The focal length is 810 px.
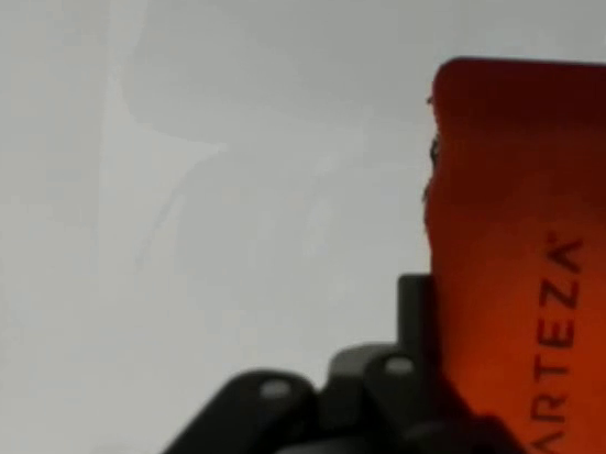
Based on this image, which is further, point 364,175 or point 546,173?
point 364,175

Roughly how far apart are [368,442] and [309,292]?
17.8cm

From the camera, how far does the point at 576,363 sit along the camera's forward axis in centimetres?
14.6

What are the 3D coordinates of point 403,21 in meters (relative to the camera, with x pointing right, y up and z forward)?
(0.036, 0.073, 0.284)

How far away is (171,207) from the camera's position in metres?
0.29

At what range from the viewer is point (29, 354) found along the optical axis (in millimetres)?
310

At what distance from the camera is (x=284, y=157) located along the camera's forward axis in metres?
0.29

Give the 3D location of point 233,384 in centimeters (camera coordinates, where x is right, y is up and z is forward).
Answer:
(-1.0, -2.3, 12.1)

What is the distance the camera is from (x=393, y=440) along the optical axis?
0.11 metres

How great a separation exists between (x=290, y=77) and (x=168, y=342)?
0.11 meters

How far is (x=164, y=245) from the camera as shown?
298 millimetres

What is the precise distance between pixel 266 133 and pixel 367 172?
0.04 m

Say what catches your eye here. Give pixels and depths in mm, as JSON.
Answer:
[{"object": "eraser", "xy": [574, 165], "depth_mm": 140}]

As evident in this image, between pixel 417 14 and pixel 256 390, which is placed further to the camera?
pixel 417 14

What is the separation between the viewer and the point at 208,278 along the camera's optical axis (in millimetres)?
297

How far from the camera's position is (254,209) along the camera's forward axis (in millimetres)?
292

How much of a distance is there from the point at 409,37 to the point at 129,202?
0.379 feet

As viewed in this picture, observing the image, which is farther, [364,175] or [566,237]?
[364,175]
